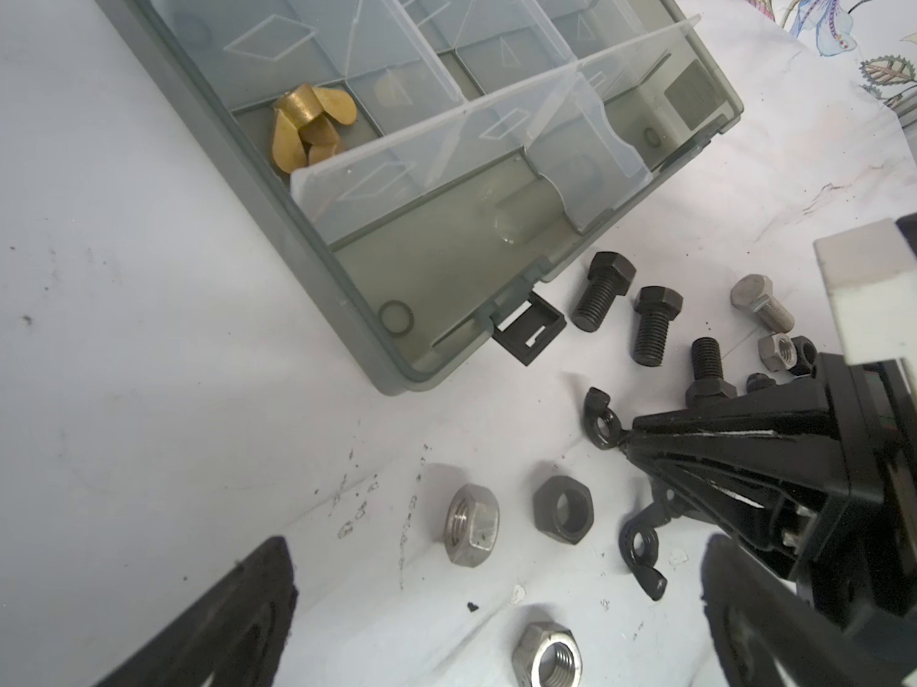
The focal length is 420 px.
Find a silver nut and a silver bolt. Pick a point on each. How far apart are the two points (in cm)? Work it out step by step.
Silver nut: at (549, 676), depth ≈ 16.1 cm
Silver bolt: at (751, 298), depth ≈ 29.1 cm
Offset in the image plane ≈ 21.2 cm
Depth offset = 29.1 - 16.1 = 13.0 cm
Distance = sqrt(offset in the image plane^2 + depth offset^2) = sqrt(21.2^2 + 13.0^2) = 24.9 cm
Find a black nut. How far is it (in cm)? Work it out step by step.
Location: (569, 531)
Edges: (534, 493), (592, 524)
Size in the image = sqrt((592 - 534)^2 + (524 - 493)^2) = 66 px
True size ≈ 2.7 cm
Depth = focal length * true size / size in the image = 420 * 2.7 / 66 = 17.2 cm
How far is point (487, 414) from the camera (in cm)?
19.0
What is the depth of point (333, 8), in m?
0.162
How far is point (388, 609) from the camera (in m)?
0.151
